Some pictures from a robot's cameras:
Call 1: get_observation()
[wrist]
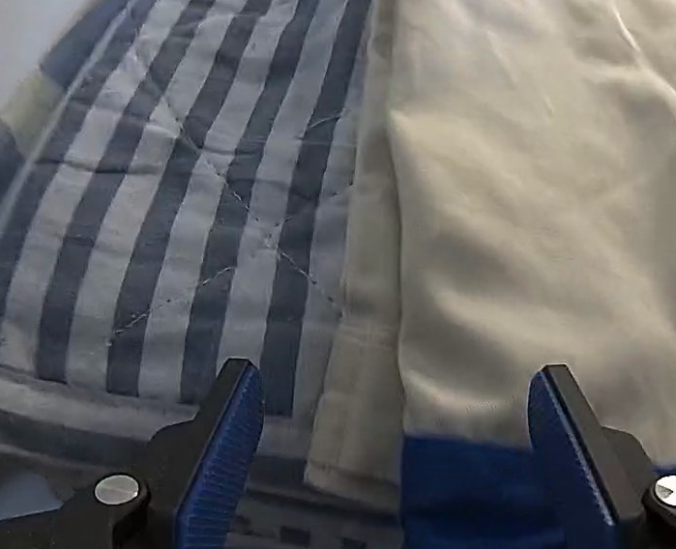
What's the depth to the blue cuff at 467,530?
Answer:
It's about 130 millimeters away.
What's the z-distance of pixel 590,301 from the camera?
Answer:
Pixel 590,301 sits about 155 millimeters away.
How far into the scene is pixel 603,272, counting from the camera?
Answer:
Close to 160 millimeters.
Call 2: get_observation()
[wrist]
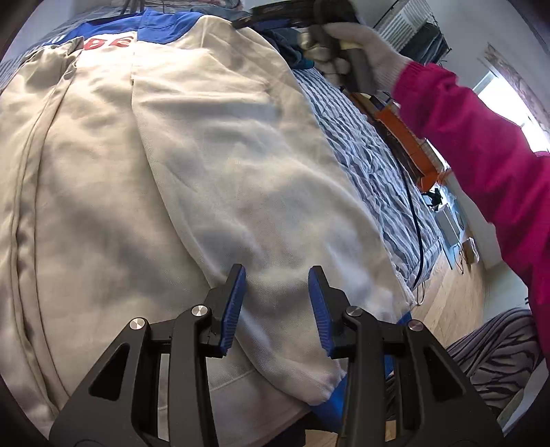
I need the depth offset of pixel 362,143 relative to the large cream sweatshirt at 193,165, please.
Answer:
The gap is 187 millimeters.
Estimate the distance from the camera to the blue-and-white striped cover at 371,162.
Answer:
305 millimeters, roughly.
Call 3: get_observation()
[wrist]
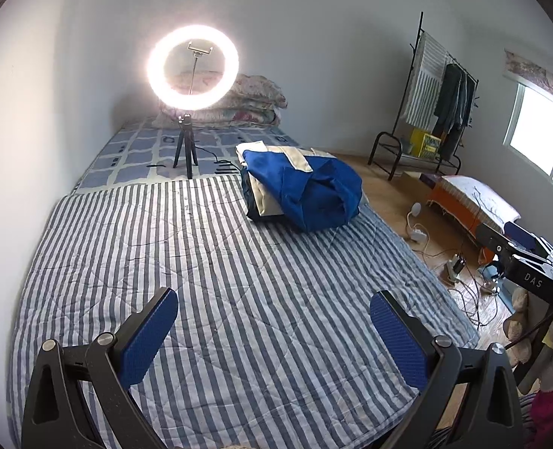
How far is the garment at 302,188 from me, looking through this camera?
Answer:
The depth is 539 millimeters.
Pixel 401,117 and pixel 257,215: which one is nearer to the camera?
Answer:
Closer: pixel 257,215
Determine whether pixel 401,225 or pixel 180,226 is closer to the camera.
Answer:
The nearer one is pixel 180,226.
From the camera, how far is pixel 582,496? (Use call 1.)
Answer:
I'd say 80 millimeters.
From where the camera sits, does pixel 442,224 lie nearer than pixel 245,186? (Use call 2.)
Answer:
nope
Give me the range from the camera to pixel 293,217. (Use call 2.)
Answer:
Approximately 167 millimeters.
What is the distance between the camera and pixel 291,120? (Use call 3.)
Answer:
Approximately 1743 millimeters.
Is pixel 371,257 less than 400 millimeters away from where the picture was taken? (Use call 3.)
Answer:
nope
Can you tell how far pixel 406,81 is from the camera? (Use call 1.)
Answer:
Depth: 189 millimeters.
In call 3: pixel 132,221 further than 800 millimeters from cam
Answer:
nope
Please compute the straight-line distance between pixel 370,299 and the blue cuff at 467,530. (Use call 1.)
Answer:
roughly 65 millimeters
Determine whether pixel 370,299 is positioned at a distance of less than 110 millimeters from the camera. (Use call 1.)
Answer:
nope
